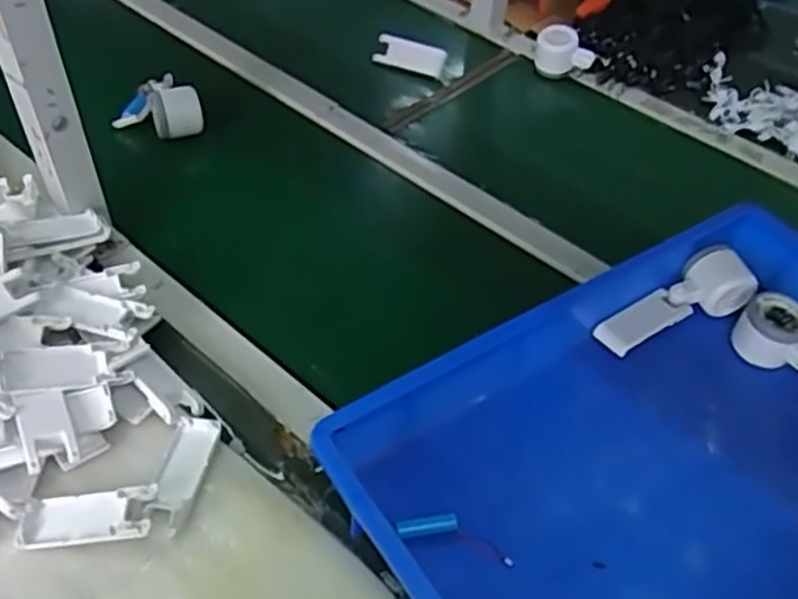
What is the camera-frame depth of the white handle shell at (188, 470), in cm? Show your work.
Edges: (216, 420), (168, 535)
Actual span across the line of sight ~ 10.2 cm
Span in pixels = sqrt((216 - 168)**2 + (535 - 420)**2) = 125 px
Focal length ~ 750 px
Distance = focal length * actual span / span in pixels = 750 * 10.2 / 125 = 61.2 cm
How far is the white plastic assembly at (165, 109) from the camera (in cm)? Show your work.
Edges: (111, 122), (204, 122)
Actual span across the line of sight ~ 11.7 cm
Span in pixels = 204 - 111 = 93 px
Distance = focal length * actual span / span in pixels = 750 * 11.7 / 93 = 94.4 cm
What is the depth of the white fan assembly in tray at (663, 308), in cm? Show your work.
Edges: (614, 354), (744, 261)
Actual span across the line of sight ~ 15.8 cm
Span in pixels = sqrt((744 - 614)**2 + (354 - 261)**2) = 160 px
Distance = focal length * actual span / span in pixels = 750 * 15.8 / 160 = 74.1 cm
